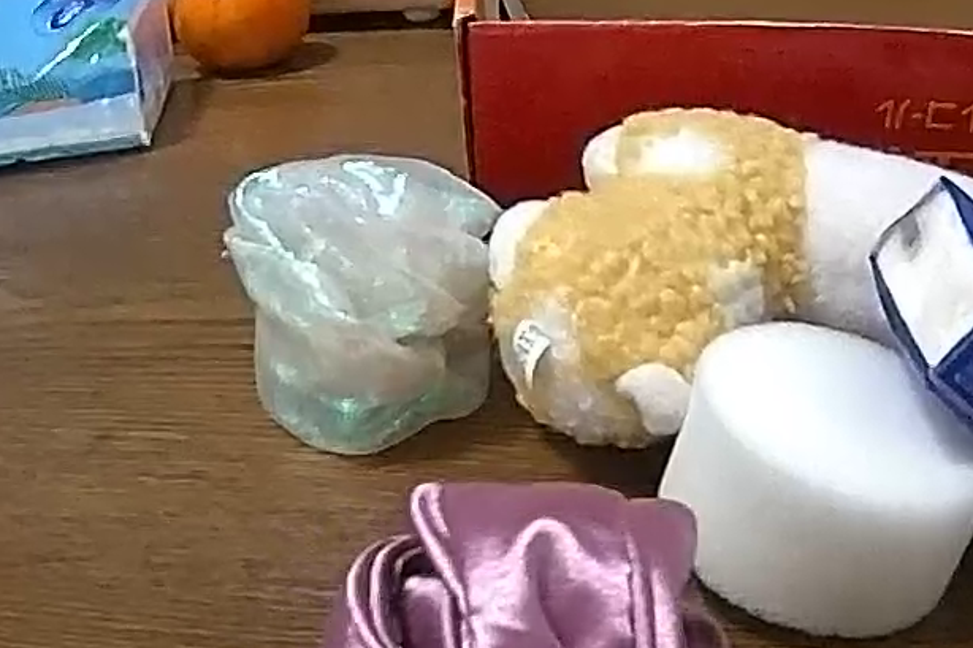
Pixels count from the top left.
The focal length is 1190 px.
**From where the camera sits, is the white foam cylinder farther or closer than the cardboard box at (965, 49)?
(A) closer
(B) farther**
A

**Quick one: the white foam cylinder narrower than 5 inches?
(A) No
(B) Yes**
B

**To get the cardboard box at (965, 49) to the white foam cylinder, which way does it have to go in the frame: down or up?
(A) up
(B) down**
B

